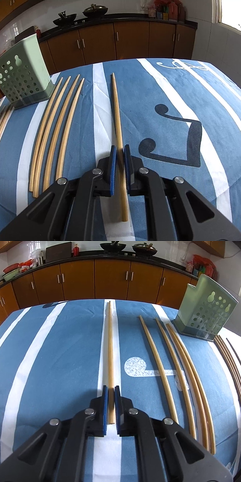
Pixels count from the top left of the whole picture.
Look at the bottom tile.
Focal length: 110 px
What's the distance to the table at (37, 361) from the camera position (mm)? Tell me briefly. In this image, the depth of the table at (37, 361) is roughly 138 mm.
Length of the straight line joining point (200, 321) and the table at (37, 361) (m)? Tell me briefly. The Euclidean distance from point (200, 321) to the table at (37, 361) measures 0.313 m.
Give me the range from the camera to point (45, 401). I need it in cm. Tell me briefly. The z-distance from the camera to point (45, 401) is 10.8 cm.
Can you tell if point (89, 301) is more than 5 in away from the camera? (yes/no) Yes.
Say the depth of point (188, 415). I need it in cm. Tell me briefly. In this image, the depth of point (188, 415) is roughly 11.6 cm.
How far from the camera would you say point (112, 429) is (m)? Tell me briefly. The z-distance from the camera to point (112, 429) is 0.103 m.
